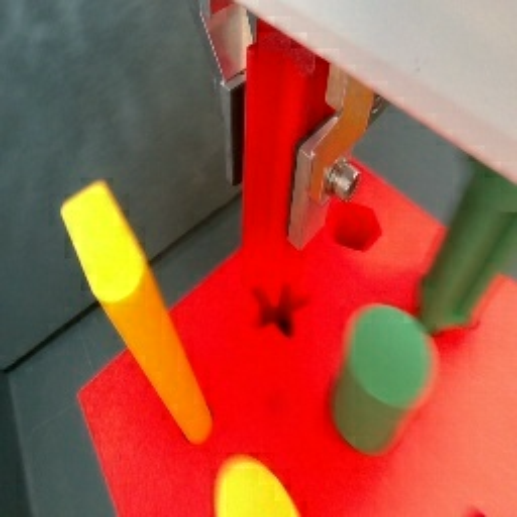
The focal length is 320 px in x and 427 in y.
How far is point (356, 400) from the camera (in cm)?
12.8
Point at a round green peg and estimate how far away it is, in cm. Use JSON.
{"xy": [388, 368], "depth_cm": 12.0}
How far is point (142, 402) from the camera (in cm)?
17.4
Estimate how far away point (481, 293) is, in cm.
15.9
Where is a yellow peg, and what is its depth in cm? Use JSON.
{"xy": [114, 263], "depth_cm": 8.8}
